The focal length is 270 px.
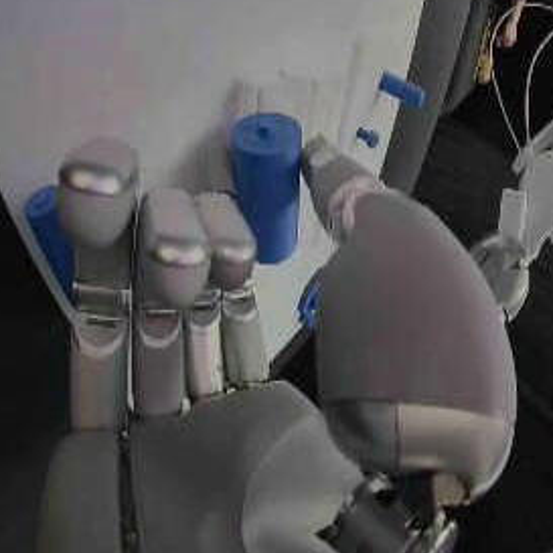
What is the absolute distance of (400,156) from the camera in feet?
1.449

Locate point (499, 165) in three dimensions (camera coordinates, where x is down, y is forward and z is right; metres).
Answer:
(-0.671, 1.758, 1.874)

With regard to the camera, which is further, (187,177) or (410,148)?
(410,148)

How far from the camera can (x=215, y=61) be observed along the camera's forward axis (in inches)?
4.26

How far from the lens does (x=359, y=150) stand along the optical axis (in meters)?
0.262

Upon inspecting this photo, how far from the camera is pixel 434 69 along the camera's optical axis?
0.390 meters

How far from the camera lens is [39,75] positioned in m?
0.059

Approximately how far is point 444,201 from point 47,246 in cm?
171.1

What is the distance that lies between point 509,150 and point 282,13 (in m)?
3.013

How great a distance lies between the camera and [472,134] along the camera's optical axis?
1.994 metres

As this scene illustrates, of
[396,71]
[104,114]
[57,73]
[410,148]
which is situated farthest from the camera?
[410,148]

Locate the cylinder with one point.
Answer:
[268, 181]

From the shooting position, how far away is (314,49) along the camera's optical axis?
0.149 metres

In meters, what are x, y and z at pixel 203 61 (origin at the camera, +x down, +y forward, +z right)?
(-0.076, 0.104, -0.033)

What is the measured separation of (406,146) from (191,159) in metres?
0.450

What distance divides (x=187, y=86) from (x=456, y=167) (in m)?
2.083

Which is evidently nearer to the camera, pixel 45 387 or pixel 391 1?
pixel 45 387

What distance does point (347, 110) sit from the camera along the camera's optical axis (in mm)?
208
